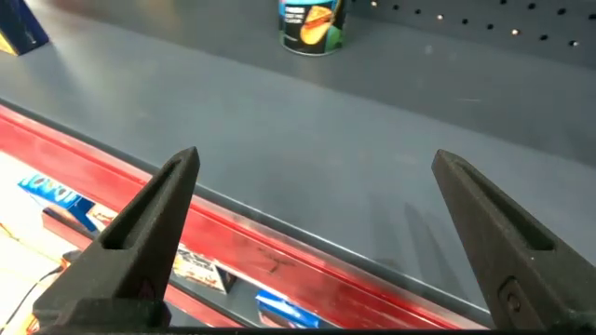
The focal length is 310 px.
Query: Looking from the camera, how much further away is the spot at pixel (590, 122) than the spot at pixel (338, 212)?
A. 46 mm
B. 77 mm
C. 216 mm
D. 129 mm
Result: A
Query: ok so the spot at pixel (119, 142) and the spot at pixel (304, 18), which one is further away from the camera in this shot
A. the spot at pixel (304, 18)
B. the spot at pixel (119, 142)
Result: A
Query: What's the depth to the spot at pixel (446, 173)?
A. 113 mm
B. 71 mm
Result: A
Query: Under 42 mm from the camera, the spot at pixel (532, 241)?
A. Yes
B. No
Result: B
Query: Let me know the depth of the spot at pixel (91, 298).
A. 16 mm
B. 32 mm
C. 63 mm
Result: C
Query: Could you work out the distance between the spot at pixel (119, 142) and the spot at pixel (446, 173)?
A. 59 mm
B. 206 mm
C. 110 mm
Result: B
